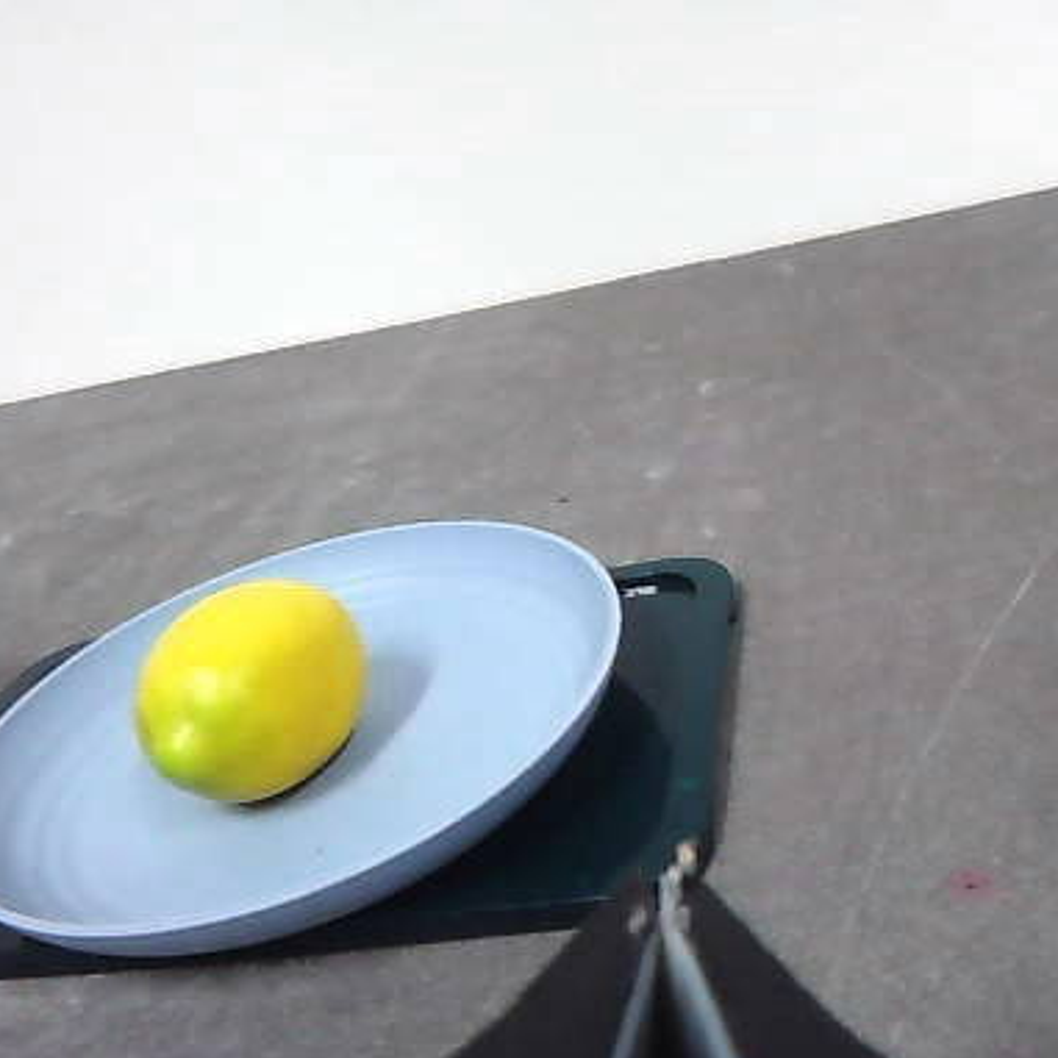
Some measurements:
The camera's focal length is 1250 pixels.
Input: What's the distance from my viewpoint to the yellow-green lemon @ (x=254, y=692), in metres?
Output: 0.330 m
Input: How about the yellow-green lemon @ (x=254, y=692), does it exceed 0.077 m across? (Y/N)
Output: N
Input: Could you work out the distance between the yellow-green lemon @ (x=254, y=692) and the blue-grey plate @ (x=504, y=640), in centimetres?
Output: 8.9 cm
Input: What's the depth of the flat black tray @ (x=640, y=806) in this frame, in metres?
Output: 0.325 m
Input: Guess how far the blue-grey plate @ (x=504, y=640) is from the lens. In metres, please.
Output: 0.396 m
